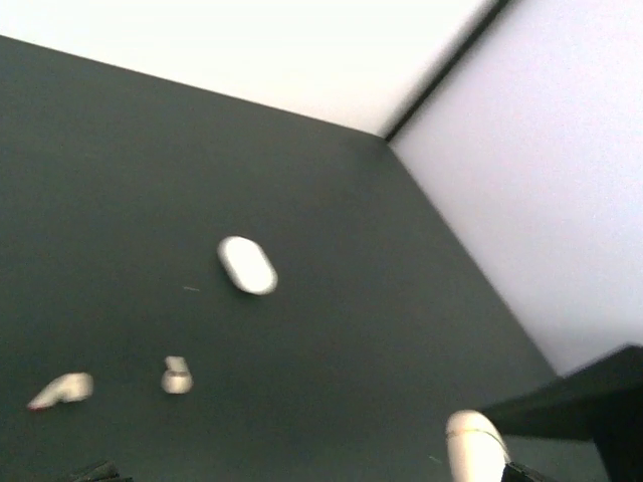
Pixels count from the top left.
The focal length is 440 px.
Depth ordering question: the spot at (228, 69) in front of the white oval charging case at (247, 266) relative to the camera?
no
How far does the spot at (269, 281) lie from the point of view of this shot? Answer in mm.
approx. 450 mm
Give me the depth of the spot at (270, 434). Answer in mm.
approx. 362 mm
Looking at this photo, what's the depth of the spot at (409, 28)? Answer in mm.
approx. 783 mm
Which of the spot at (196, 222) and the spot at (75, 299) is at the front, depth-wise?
the spot at (75, 299)
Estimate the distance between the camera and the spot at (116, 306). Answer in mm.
approx. 356 mm
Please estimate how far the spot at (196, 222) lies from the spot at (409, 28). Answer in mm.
approx. 557 mm
